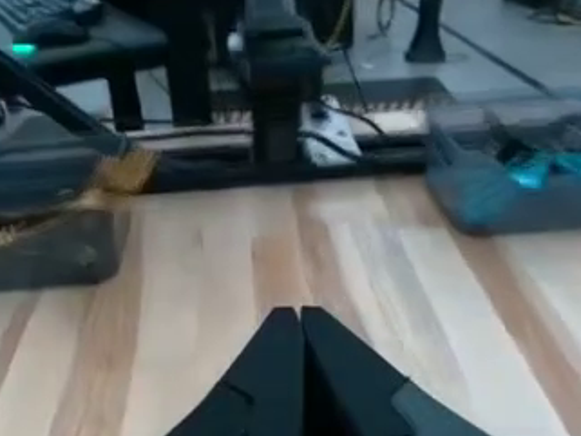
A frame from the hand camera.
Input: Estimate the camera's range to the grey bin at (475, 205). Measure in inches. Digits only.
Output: 20.9
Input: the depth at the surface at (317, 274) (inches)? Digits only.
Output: 19.7
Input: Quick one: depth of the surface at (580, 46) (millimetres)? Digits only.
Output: 3899
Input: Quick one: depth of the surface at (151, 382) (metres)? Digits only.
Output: 0.392
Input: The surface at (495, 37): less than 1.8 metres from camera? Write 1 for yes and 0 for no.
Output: 0
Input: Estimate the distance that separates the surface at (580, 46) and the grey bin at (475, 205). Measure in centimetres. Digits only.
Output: 390.7
